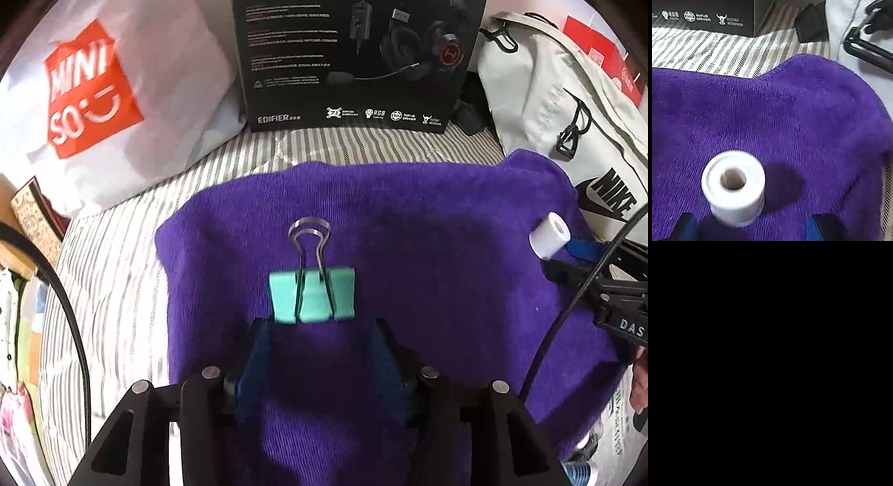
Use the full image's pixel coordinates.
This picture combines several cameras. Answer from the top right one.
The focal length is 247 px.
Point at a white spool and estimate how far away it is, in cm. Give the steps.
Position in the image: (732, 188)
Edges: (702, 188), (764, 188)
Apparent size = 764 - 702 = 62 px
Actual size: about 2.8 cm
Distance from the camera = focal length * actual size / apparent size = 247 * 2.8 / 62 = 11.2 cm
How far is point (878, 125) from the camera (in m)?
0.11
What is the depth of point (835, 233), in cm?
9.1
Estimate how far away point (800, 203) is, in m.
0.13
